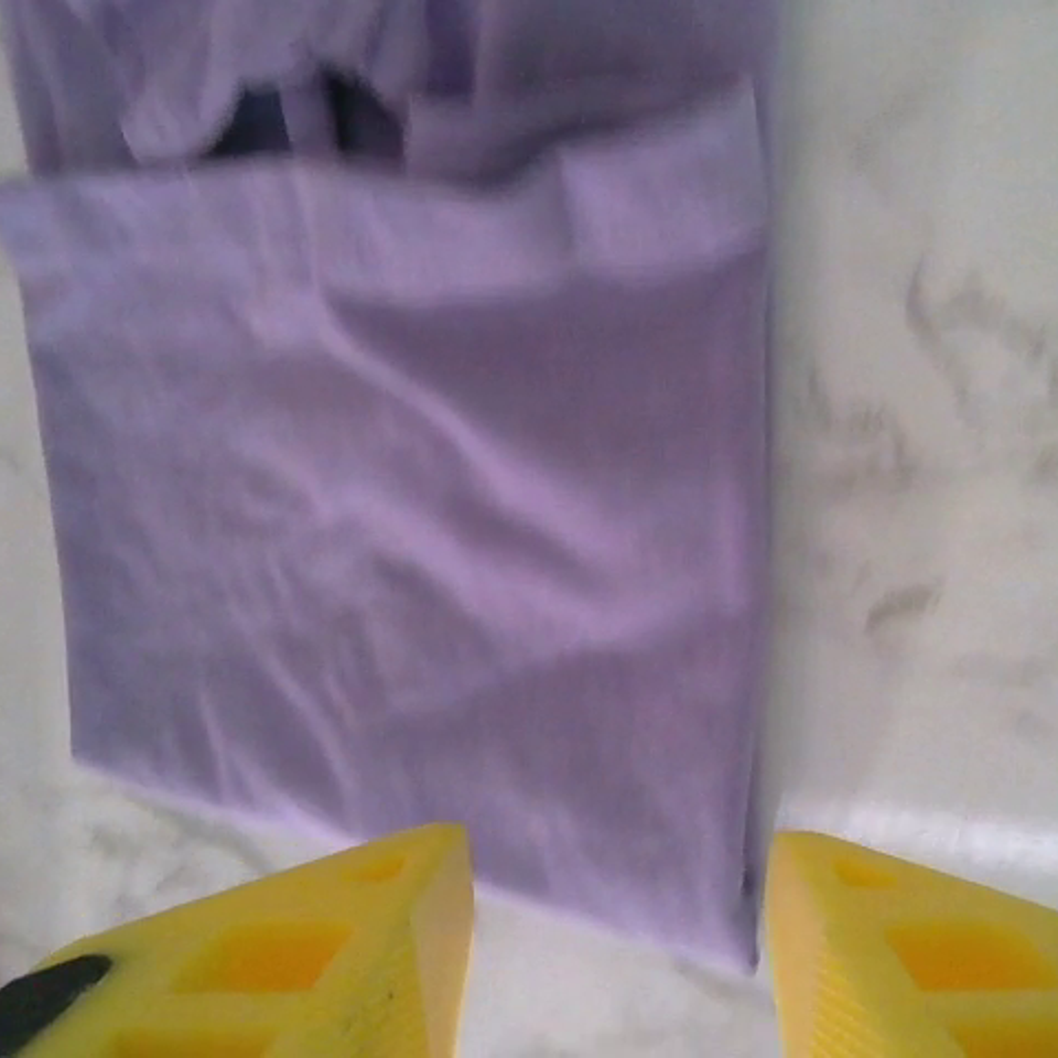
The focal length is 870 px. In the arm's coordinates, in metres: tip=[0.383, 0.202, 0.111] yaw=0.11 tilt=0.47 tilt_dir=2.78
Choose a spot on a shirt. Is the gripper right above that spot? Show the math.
Shirt: at (395, 508)
Where the gripper would land: (815, 615)
Error right in the image ≈ -0.097 m
Error up in the image ≈ 0.018 m
Image right, in the arm's axes = (cos(yaw), sin(yaw)) = (cos(0.11), sin(0.11)) = (0.994, 0.110)
Image up, in the arm's axes = (-sin(yaw), cos(yaw)) = (-0.110, 0.994)
Move = error right × image right + error up × image up = -0.097 × (0.994, 0.110) + 0.018 × (-0.110, 0.994) = (-0.098, 0.007) m
New position = tip + move = (0.383, 0.202) + (-0.098, 0.007) = (0.285, 0.209) m
Length of the move = √((-0.098)² + 0.007²) = 0.098 m
Lined up (within 0.02 m)? 0.098 ≥ 0.02, so no
